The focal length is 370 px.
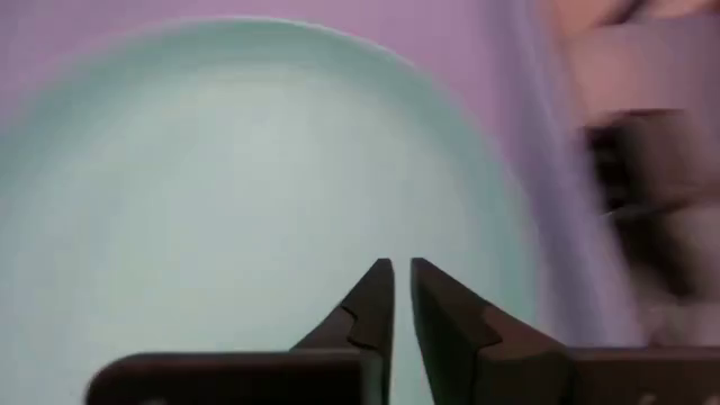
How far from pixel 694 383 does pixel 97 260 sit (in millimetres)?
218

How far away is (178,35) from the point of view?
189 millimetres

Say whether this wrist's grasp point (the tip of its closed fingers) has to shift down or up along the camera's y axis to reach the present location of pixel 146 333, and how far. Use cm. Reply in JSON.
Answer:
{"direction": "down", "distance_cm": 4.0}

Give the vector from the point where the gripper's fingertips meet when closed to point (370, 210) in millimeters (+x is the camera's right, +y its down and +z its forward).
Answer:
(-6, -17, 78)

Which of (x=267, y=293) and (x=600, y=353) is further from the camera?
(x=267, y=293)

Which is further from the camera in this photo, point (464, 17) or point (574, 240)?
point (464, 17)

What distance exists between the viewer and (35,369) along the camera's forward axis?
159 millimetres

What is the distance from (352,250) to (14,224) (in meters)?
0.162

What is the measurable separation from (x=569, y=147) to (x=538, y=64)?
60mm

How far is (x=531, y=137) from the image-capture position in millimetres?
200

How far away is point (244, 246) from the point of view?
0.597 feet

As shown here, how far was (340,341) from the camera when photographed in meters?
0.061

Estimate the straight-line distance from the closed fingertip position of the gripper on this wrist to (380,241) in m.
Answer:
0.073

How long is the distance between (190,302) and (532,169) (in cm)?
18.6

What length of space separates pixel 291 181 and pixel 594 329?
6.34 inches

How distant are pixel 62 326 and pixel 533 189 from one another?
0.239m

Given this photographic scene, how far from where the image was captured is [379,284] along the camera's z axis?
0.086 meters

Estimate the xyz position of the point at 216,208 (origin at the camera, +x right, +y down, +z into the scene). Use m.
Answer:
(-0.076, 0.001, 0.189)

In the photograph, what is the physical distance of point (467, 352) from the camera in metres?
0.060

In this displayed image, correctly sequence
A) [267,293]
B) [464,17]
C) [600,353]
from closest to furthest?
1. [600,353]
2. [267,293]
3. [464,17]

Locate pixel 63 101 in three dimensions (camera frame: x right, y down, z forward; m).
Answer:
(-0.148, -0.052, 0.178)

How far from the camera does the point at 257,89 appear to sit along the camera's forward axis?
8.13 inches

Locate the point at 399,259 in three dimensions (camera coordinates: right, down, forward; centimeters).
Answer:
(1.8, 2.6, 17.9)

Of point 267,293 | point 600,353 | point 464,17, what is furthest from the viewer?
point 464,17

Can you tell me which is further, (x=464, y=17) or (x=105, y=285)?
(x=464, y=17)

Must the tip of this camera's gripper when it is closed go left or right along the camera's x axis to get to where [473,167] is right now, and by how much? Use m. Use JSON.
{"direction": "right", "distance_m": 0.049}

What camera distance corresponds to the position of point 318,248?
0.596 ft
